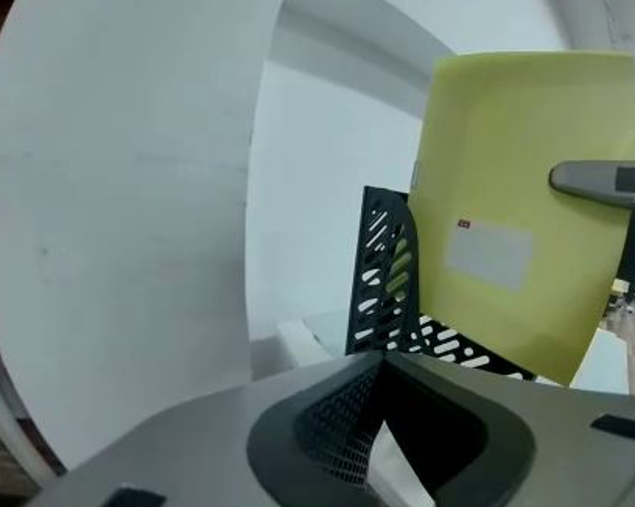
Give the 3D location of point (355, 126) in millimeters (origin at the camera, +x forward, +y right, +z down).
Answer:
(554, 86, -329)

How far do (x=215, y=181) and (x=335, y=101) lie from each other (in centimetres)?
39.4

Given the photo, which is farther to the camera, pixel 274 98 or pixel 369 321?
pixel 274 98

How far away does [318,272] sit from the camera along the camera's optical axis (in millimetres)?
609

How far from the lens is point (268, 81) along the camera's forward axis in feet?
1.47

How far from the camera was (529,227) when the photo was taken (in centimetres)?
15.6

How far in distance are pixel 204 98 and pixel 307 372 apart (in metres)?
0.33

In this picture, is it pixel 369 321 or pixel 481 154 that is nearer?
pixel 481 154

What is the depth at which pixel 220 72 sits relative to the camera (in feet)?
0.85

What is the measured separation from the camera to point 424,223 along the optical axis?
0.26 meters

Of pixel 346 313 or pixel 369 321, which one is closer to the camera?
pixel 369 321

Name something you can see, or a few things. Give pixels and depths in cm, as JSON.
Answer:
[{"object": "folder", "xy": [523, 209], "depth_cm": 16.0}, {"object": "file holder", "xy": [388, 277], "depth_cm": 29.8}]

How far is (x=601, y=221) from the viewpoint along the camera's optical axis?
3.93 inches

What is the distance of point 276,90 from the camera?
0.46 metres

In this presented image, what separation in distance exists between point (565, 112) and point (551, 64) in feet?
0.20

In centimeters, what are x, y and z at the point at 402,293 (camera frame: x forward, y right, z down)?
(28.1, 10.5, 5.2)

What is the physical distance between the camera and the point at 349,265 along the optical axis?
25.39 inches

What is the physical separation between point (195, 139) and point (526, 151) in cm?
37.2
